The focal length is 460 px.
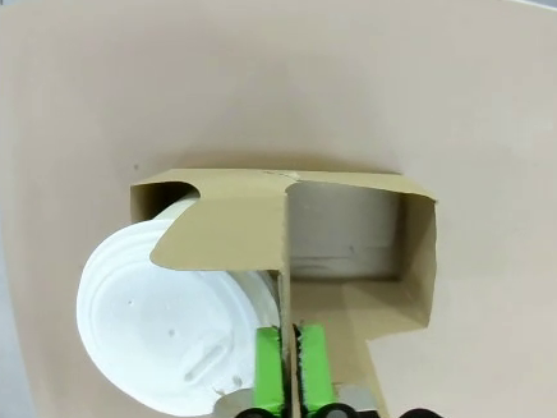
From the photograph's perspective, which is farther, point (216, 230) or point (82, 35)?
point (82, 35)

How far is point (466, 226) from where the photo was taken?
353mm

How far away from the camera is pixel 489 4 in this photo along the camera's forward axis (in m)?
0.321

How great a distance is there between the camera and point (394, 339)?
1.214 feet

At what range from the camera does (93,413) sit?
387 millimetres

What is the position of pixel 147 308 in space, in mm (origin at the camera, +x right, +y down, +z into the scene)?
(-53, 40, 178)

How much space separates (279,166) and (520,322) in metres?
0.253

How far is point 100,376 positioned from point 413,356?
0.280m

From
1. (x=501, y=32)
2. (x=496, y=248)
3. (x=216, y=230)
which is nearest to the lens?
(x=216, y=230)

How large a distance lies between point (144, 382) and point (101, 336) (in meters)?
0.027

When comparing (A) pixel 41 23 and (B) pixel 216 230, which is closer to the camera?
(B) pixel 216 230

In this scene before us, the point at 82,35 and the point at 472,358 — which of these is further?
the point at 472,358

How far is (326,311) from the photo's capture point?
0.991ft

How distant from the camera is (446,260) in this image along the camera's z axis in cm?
35.7

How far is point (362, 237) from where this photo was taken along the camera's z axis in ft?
1.150

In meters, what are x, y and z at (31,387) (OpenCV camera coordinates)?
(-0.242, 0.171, 0.384)

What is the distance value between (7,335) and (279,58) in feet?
4.756

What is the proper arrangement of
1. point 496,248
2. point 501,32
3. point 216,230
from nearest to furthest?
point 216,230 < point 501,32 < point 496,248

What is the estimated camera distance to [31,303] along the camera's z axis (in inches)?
14.53

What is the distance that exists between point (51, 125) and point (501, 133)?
1.185ft

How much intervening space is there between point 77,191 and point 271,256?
0.853 ft

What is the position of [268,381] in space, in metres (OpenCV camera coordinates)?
(-0.002, 0.046, 0.119)

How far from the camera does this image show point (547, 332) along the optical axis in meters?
0.368
